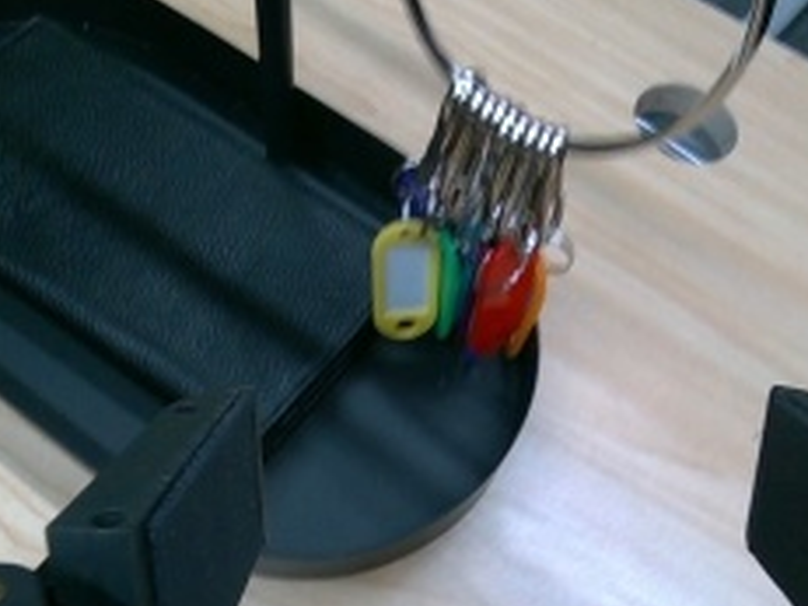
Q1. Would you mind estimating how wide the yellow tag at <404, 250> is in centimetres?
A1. 2.2

